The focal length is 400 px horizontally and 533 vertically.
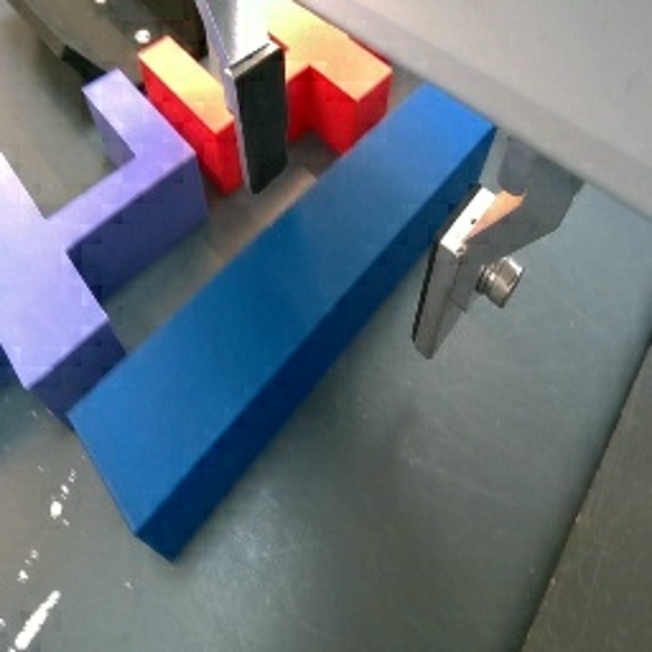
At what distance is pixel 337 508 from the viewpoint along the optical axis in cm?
14.6

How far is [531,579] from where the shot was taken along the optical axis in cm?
13.9

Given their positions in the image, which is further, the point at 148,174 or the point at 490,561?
the point at 148,174

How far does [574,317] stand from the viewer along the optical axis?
7.30 inches

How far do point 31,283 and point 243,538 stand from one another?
0.10 m

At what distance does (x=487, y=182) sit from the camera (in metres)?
0.22

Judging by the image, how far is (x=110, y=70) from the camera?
223 millimetres

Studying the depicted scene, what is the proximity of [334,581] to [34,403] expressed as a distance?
0.424 ft

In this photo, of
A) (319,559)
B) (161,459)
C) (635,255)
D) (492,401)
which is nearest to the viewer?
(161,459)

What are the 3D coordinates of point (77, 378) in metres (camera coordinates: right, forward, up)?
(-0.088, 0.144, -0.014)

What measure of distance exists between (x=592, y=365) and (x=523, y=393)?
36mm

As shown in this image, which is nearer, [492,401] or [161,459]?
[161,459]

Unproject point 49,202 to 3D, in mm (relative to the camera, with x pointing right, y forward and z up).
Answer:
(-139, 203, 48)

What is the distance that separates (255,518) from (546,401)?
0.409ft

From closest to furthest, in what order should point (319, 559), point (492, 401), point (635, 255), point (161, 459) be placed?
point (161, 459)
point (319, 559)
point (492, 401)
point (635, 255)

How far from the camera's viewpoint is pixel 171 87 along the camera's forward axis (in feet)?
0.65

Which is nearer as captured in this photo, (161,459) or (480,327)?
(161,459)

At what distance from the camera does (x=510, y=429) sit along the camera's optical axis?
0.529 ft

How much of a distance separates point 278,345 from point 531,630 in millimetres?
105

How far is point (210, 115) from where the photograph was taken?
188 mm

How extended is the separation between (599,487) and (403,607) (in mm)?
78

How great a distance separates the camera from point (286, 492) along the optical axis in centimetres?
14.8

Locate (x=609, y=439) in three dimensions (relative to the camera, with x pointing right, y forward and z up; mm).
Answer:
(119, 161, -35)
